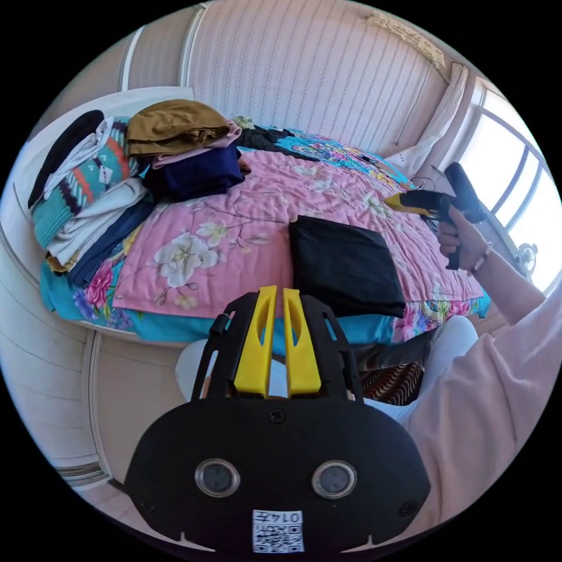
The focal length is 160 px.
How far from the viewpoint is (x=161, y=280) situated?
0.333m

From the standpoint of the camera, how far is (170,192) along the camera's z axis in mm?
394

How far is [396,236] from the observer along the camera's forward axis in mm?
615

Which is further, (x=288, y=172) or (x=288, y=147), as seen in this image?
(x=288, y=147)

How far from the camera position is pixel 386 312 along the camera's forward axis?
1.283 ft

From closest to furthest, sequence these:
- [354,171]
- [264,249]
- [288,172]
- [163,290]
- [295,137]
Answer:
[163,290]
[264,249]
[288,172]
[354,171]
[295,137]

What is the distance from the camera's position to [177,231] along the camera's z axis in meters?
0.392

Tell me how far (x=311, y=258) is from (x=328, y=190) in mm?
509

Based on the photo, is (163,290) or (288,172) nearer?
(163,290)

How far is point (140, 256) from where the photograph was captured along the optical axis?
1.114ft

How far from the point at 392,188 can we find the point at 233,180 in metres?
1.245

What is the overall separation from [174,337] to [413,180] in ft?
10.672

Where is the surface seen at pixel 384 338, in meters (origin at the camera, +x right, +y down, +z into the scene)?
(0.333, 0.171, 0.472)

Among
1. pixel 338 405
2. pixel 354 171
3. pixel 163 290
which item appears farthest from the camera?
pixel 354 171

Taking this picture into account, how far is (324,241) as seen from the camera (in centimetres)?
44.5

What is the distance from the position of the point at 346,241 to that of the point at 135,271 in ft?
1.944

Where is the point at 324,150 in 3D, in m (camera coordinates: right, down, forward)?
(0.369, -1.239, 1.177)

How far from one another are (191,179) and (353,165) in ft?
4.303

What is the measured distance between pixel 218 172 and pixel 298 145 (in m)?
1.193

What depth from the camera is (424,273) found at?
1.731 ft

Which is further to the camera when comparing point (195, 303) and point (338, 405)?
point (195, 303)

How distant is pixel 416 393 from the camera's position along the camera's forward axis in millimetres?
346

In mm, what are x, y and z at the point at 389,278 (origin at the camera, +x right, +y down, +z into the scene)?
(306, -24, 425)
